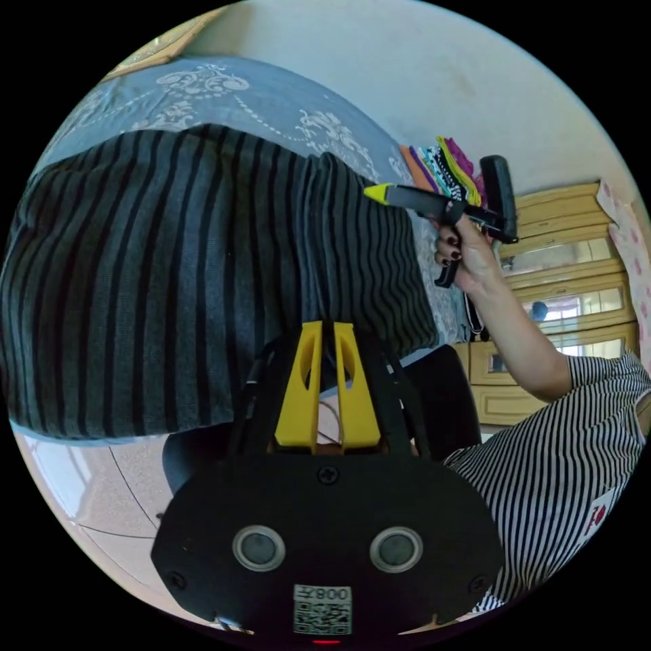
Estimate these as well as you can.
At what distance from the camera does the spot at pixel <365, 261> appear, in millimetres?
333
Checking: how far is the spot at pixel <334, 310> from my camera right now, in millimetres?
267
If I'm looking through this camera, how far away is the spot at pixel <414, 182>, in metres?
0.712
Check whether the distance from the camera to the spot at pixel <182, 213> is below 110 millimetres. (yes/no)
No
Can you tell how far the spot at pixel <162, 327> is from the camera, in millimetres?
137
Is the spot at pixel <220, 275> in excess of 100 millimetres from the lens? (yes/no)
Yes
